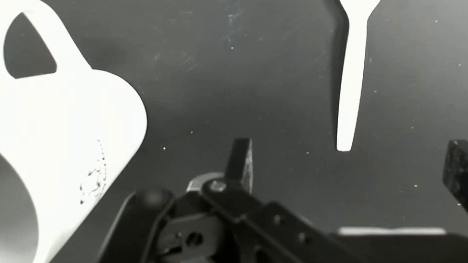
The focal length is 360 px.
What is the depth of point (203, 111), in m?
0.251
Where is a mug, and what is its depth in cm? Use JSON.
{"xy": [57, 122], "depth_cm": 15.2}
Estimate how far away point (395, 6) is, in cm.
23.5
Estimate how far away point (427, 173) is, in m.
0.267
